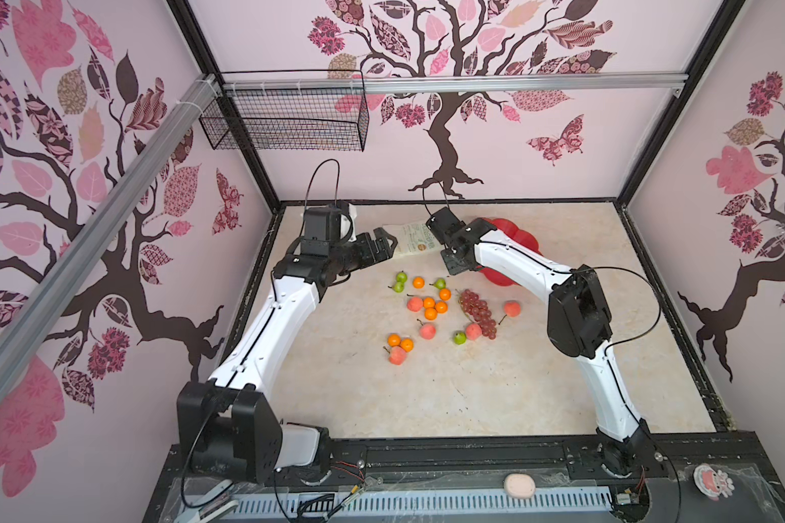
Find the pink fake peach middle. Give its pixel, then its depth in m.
(427, 331), 0.906 m
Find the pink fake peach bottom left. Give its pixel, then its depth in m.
(397, 356), 0.867 m
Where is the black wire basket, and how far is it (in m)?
(233, 124), 0.975 m
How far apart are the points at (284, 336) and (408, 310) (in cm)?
50.1
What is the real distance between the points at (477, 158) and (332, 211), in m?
0.651
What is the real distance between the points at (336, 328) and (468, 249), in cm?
45.0
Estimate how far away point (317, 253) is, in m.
0.625
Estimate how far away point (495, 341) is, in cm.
92.2
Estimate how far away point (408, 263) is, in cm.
108.3
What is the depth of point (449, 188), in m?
1.243
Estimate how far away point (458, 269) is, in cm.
88.1
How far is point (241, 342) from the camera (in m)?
0.466
